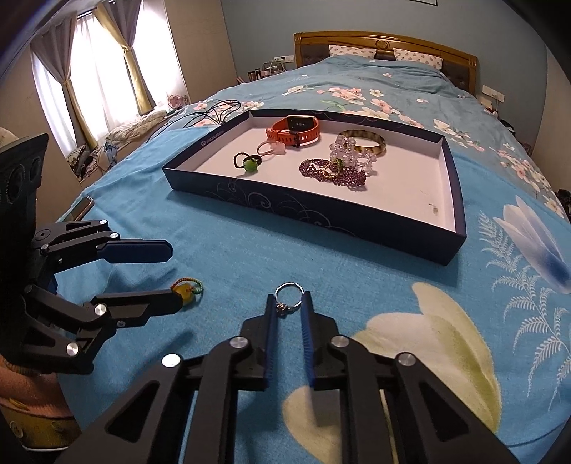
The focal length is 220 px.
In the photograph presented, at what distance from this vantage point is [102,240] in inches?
4.76

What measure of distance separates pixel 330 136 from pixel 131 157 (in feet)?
1.382

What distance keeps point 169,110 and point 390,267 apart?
2.674 m

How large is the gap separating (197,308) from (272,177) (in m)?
0.146

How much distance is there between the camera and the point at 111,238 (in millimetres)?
125

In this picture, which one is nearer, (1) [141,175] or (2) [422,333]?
(2) [422,333]

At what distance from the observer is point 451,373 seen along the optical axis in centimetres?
8.2

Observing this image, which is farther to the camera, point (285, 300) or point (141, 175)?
point (141, 175)

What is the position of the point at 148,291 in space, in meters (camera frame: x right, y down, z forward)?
(-0.076, 0.024, 0.102)

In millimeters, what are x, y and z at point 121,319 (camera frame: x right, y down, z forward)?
(-86, 37, 85)

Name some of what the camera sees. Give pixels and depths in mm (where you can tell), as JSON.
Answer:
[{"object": "yellow pendant ring", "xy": [186, 287]}, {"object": "dark blue tray", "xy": [321, 214], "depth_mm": 154}, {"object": "silver ring", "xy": [288, 294]}, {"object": "orange watch", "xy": [294, 130]}, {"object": "phone", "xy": [81, 209]}]

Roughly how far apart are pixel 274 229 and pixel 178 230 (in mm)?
92

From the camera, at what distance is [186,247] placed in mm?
172

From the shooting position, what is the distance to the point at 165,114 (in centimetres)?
173.0

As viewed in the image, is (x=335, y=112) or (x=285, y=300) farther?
(x=335, y=112)

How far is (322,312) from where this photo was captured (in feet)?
0.406

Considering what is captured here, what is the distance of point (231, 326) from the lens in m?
0.125

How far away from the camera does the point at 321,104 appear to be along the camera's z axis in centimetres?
48.5
